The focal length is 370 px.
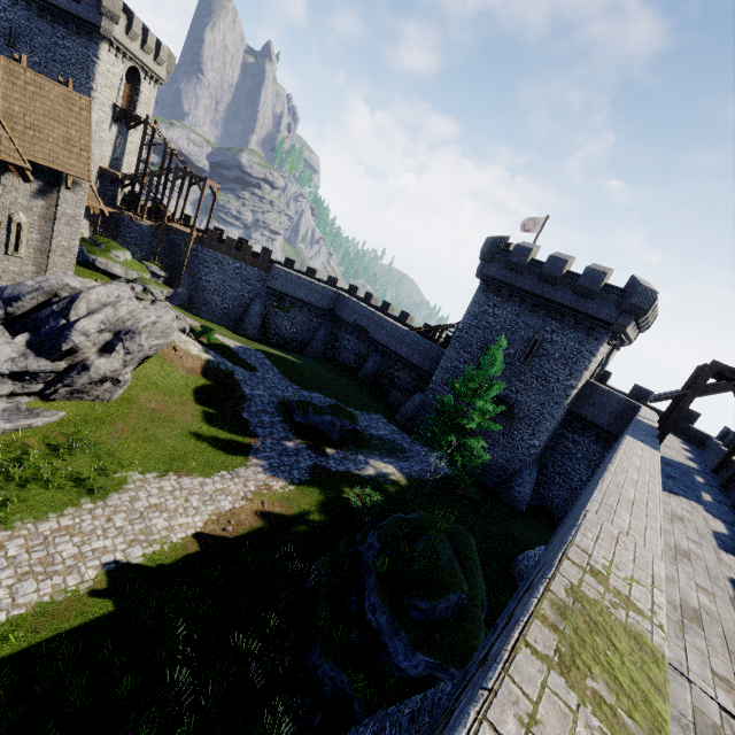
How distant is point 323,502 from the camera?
1872cm

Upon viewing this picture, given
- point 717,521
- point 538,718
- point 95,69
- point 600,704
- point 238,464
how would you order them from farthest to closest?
point 95,69
point 238,464
point 717,521
point 600,704
point 538,718

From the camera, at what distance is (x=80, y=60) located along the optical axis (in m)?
32.4

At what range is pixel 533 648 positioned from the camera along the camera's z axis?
250cm

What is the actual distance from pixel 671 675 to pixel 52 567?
1486 centimetres

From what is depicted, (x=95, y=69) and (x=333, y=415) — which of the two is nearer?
(x=333, y=415)

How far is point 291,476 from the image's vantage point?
19.5 meters

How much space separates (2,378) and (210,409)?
31.2ft

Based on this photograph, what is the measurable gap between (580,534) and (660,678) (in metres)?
1.62

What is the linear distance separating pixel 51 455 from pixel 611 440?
31908mm

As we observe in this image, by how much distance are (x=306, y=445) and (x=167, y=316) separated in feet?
34.9

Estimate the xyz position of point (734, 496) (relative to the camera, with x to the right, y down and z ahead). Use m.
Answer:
(14.04, 4.94, 14.06)

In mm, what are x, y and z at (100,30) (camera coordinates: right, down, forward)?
(-22785, -28762, 31359)

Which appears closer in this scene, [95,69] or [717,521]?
[717,521]

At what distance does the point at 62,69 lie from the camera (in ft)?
107

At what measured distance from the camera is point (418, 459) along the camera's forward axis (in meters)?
27.3

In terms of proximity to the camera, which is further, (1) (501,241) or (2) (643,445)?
(1) (501,241)

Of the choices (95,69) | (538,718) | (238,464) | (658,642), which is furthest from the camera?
(95,69)

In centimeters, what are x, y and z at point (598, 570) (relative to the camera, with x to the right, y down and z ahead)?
(235, 206, 373)

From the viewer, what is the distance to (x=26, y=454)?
45.3 ft

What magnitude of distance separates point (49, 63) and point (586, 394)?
52.7m

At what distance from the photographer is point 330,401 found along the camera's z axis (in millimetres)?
30047

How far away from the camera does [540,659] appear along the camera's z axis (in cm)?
244
